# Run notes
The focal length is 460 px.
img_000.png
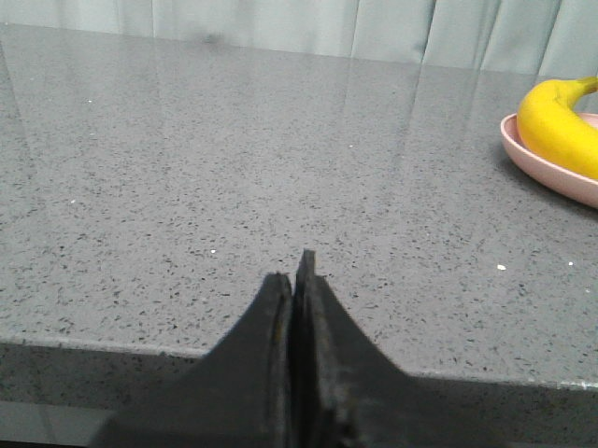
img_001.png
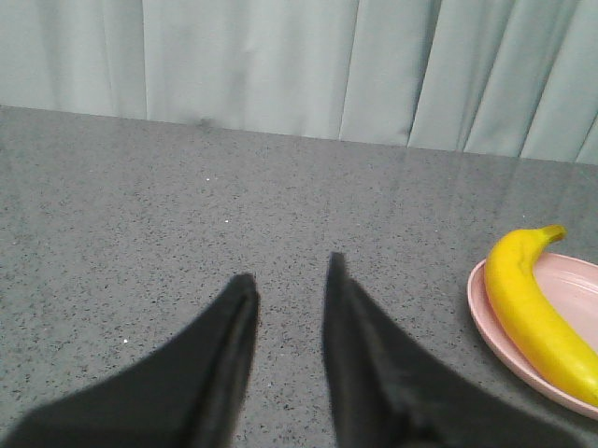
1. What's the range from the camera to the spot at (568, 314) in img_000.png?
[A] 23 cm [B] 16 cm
[A]
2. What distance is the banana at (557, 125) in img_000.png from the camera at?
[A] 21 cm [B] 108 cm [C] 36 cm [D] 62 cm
[C]
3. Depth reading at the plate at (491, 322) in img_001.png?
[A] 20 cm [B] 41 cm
[B]
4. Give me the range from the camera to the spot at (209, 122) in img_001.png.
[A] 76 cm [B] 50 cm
[A]
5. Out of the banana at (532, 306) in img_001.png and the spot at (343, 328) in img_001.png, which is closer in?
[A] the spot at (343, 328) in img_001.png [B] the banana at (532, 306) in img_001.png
[A]
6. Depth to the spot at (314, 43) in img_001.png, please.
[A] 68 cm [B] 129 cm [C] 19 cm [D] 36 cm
[A]
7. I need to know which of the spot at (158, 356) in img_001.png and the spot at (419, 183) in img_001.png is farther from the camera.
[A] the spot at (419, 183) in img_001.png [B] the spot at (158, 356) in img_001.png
[A]
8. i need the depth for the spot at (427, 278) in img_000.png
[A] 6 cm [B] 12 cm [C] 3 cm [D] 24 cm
[D]
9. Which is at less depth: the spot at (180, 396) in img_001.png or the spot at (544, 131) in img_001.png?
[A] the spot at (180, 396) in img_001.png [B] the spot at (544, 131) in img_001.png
[A]
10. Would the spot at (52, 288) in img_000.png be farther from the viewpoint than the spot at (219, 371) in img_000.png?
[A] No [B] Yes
[B]
